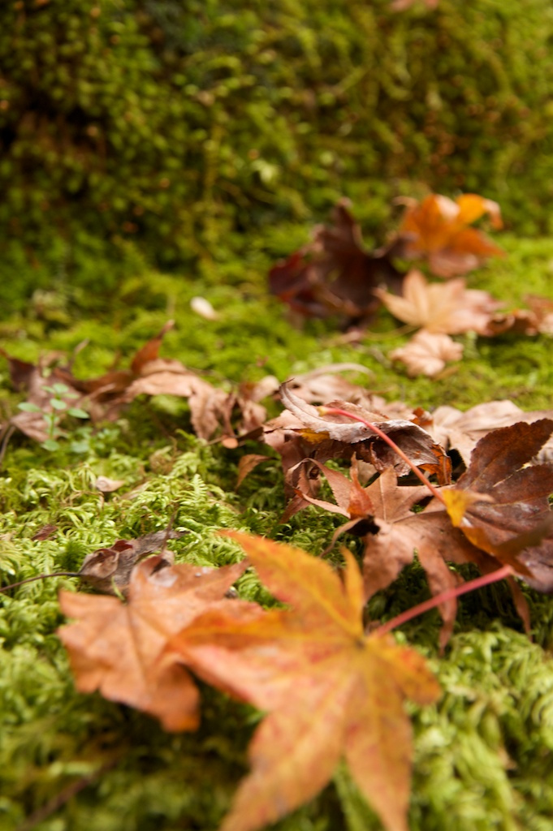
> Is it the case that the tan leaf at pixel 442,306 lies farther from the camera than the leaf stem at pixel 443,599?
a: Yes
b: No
a
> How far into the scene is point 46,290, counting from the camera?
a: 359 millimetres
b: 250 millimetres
a
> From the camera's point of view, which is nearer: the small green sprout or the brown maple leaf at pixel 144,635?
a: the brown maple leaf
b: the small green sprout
a
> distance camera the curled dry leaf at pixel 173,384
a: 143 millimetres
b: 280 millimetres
b
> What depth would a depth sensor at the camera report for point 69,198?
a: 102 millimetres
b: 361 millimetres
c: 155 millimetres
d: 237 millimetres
b
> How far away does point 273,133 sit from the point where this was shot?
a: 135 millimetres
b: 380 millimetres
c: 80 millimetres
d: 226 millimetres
b
